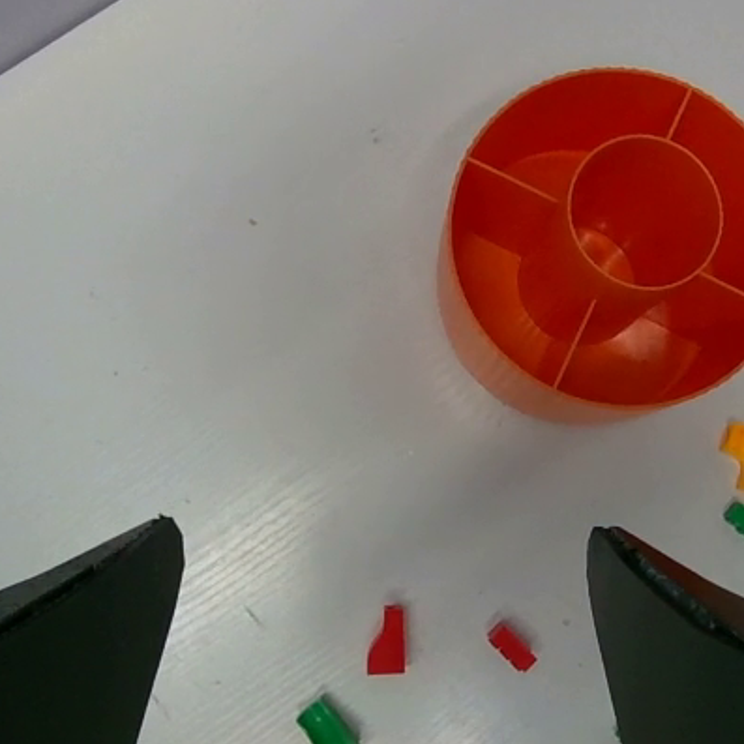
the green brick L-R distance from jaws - 3.7cm left
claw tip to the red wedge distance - 23.0cm
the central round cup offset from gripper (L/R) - 10.8cm right
